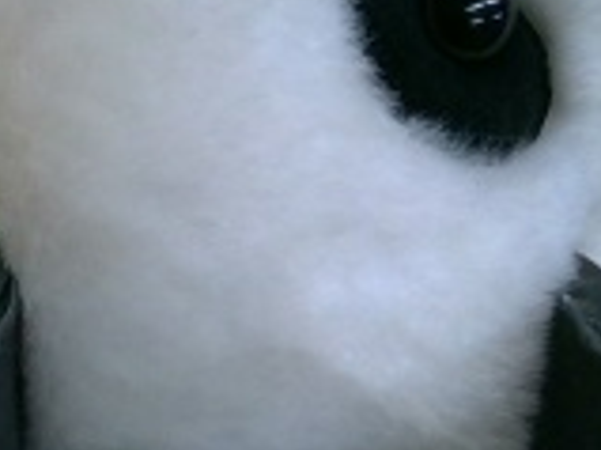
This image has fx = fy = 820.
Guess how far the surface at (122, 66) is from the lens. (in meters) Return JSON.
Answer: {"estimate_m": 0.087}
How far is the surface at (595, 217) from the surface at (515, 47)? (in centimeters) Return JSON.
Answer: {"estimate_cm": 2.3}
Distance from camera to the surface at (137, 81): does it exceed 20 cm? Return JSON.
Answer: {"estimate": false}
